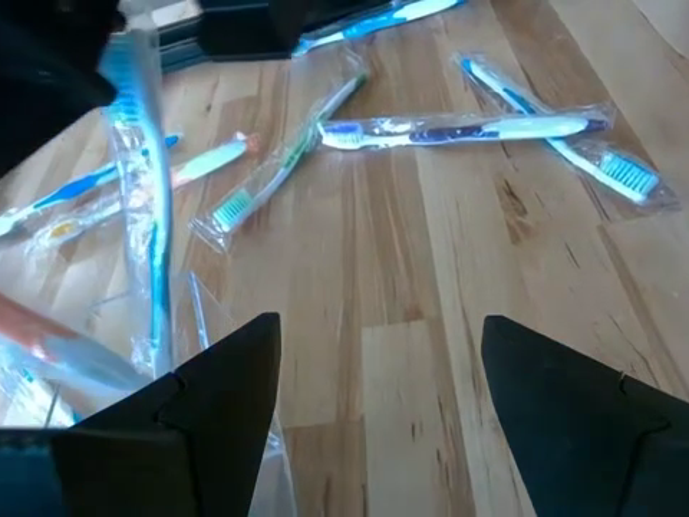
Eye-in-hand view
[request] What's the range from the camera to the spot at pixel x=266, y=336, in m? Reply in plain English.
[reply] The spot at pixel x=266, y=336 lies at roughly 0.091 meters from the camera.
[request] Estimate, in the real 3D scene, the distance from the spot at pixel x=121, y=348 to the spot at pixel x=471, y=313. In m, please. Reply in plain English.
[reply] Measured in 3D, the distance from the spot at pixel x=121, y=348 to the spot at pixel x=471, y=313 is 0.212 meters.
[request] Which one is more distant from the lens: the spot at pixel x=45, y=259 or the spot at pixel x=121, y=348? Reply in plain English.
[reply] When the spot at pixel x=45, y=259 and the spot at pixel x=121, y=348 are compared by camera distance, the farther is the spot at pixel x=45, y=259.
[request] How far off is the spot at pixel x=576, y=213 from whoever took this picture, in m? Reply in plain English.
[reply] In camera coordinates, the spot at pixel x=576, y=213 has a depth of 0.261 meters.
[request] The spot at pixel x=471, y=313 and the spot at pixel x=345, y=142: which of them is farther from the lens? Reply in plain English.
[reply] Between the spot at pixel x=345, y=142 and the spot at pixel x=471, y=313, the one that lies farther from the camera is the spot at pixel x=345, y=142.
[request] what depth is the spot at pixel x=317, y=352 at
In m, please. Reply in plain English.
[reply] The camera sees the spot at pixel x=317, y=352 at a depth of 0.250 meters.
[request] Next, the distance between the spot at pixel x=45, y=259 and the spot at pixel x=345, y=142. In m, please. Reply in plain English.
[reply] Taking depth into account, the spot at pixel x=45, y=259 and the spot at pixel x=345, y=142 are 0.252 meters apart.
